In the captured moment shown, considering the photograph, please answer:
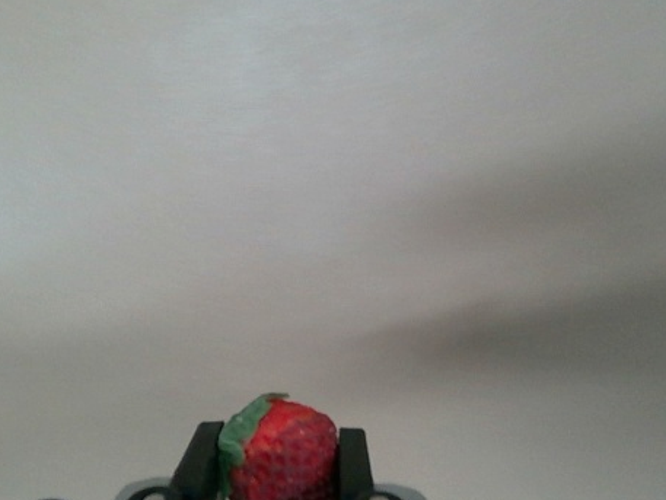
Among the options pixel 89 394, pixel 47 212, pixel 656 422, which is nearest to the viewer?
pixel 656 422

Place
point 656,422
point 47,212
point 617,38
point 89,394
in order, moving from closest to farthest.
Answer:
point 617,38 → point 656,422 → point 47,212 → point 89,394

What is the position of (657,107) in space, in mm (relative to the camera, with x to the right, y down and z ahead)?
(131, -58, 229)

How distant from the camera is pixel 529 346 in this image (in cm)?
26.1

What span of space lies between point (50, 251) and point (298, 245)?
0.461ft

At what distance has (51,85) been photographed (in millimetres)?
281

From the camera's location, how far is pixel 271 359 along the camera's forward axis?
0.290 meters

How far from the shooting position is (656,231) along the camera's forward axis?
23.9cm

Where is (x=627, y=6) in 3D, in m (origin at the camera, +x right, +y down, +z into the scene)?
(0.116, -0.096, 0.224)

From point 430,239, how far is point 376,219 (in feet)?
0.087

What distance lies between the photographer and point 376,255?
0.266m

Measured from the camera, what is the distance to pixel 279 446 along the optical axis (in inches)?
5.30

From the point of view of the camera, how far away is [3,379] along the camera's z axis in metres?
0.330

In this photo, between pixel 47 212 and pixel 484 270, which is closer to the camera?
pixel 484 270

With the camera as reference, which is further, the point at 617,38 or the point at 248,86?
the point at 248,86

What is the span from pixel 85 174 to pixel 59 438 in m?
0.161

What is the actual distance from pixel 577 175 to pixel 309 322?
140mm

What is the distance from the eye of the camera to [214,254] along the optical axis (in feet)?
0.930

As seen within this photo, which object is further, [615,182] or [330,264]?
[330,264]

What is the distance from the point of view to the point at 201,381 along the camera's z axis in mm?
301

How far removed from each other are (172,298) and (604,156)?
215mm

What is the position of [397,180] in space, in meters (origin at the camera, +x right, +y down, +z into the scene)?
(0.029, -0.032, 0.257)
